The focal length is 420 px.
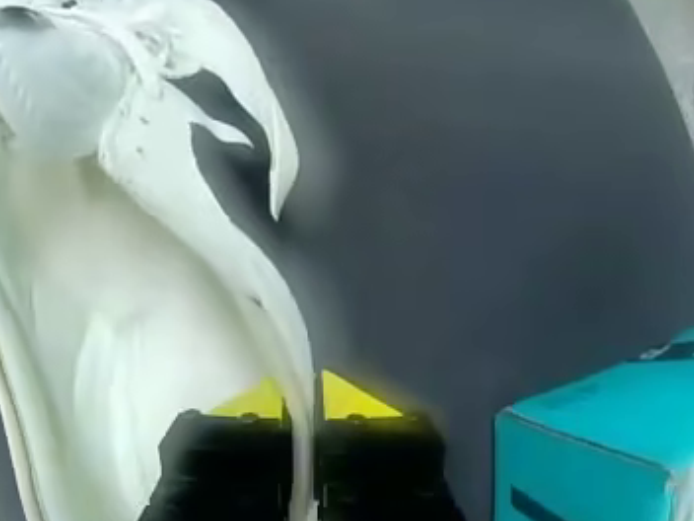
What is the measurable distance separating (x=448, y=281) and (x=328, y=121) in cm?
13.4

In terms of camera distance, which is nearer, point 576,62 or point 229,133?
point 229,133

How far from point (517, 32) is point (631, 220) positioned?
0.628 ft

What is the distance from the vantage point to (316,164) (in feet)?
0.876

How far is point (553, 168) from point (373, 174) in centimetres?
14.7

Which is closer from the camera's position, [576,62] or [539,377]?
[539,377]

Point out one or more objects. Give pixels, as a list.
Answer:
- shoe (109, 255)

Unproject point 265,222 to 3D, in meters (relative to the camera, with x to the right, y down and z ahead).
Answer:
(-0.052, -0.024, 0.258)

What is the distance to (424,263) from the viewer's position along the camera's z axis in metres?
0.268

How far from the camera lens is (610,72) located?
31.9cm

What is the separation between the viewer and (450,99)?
28.7 cm

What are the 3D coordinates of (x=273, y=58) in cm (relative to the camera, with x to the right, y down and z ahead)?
(-5.2, -14.6, 27.3)

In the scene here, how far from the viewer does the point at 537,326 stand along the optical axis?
274mm

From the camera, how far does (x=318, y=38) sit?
0.917ft

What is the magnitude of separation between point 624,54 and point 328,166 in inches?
13.71

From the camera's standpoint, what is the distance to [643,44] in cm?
33.7

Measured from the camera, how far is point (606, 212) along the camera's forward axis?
0.967 ft
